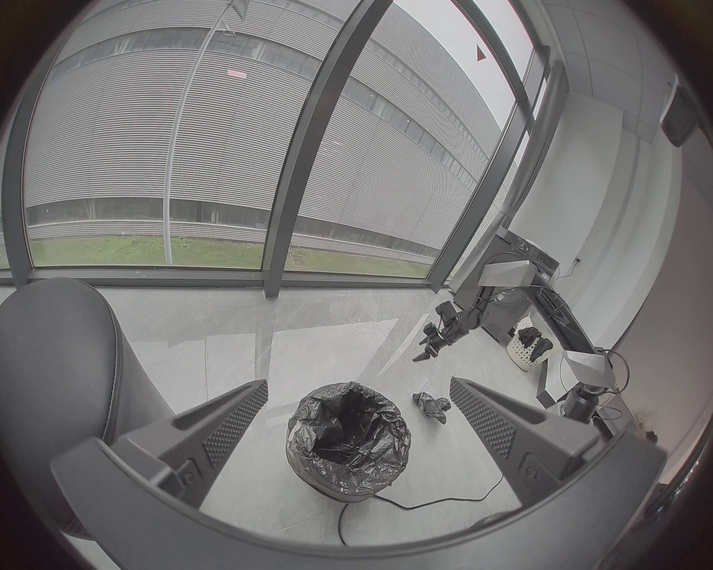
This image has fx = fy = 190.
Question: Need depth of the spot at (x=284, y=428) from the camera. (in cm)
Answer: 45.5 cm, roughly.

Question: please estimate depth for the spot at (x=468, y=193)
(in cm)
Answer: Approximately 133.0 cm.

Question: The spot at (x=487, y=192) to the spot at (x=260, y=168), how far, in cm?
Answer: roughly 159.3 cm

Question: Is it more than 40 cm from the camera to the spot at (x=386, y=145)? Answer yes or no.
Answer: Yes.

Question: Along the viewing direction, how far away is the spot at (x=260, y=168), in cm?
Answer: Somewhere near 65.3 cm.

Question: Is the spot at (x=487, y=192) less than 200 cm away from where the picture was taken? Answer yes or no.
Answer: Yes.

